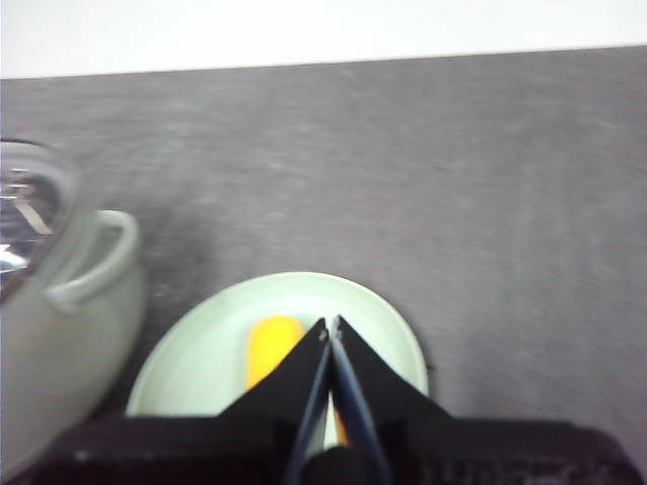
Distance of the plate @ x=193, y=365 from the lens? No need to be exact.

35 cm

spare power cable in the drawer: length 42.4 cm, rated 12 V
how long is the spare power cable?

42.4 cm

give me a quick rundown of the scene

A dark gripper reaches in from the bottom of the view over a pale green plate with a yellow item on it. A pot-like container with a side handle is at the left edge. They're on a dark grey surface, with a white strip across the top of the view.

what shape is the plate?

The plate is round.

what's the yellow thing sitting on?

It's sitting on the pale green plate.

